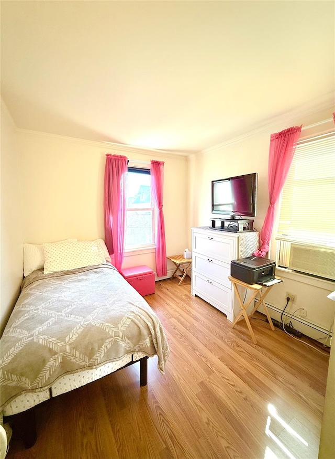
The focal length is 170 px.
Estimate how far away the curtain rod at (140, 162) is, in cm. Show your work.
Opposite edges: (128, 162), (150, 163)
Physical size ≈ 38.7 cm
Apparent size = sqrt((150 - 128)^2 + (163 - 162)^2) = 22 px
Depth = focal length * physical size / apparent size = 170 * 38.7 / 22 = 299.0 cm
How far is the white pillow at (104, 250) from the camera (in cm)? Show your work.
Opposite edges: (96, 239), (111, 262)
Physical size ≈ 42.6 cm
Apparent size = sqrt((111 - 96)^2 + (262 - 239)^2) = 27 px
Depth = focal length * physical size / apparent size = 170 * 42.6 / 27 = 268.2 cm
